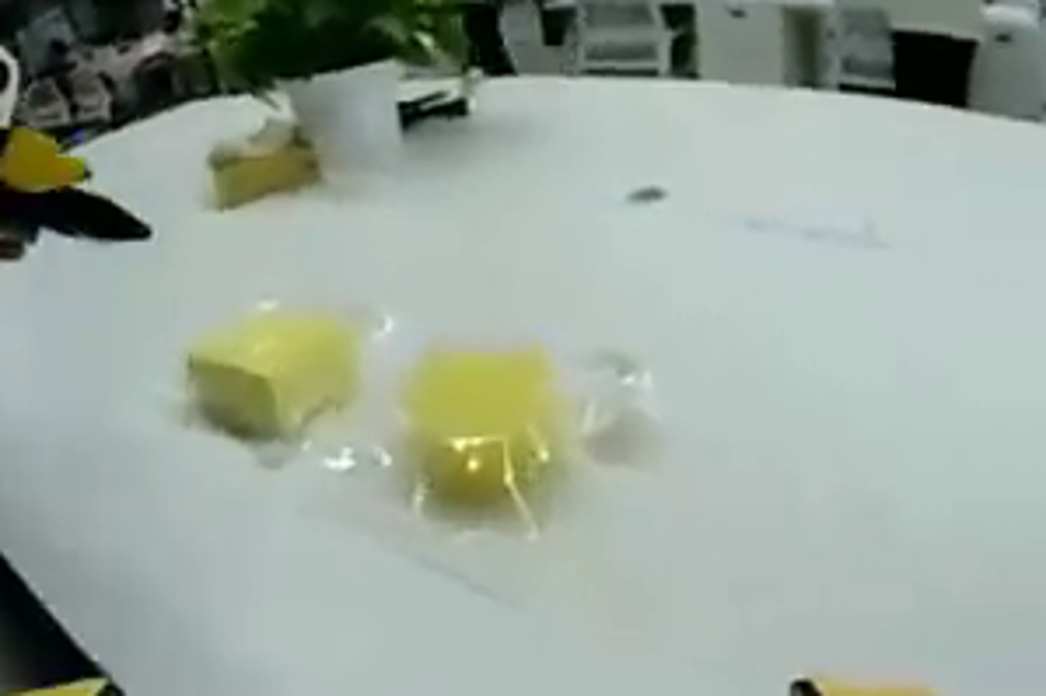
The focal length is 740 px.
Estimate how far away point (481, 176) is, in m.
0.797
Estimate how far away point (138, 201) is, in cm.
102.4
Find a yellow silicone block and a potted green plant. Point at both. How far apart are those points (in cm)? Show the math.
Yellow silicone block: pixel (274, 372), depth ≈ 41.1 cm
Potted green plant: pixel (320, 22), depth ≈ 81.1 cm
Difference in the image plane ≈ 42.2 cm
Depth difference = 81.1 − 41.1 = 40.0 cm
Distance = √(difference in the image plane² + depth difference²) = √(42.2² + 40.0²) = 58.1 cm
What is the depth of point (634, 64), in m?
3.254
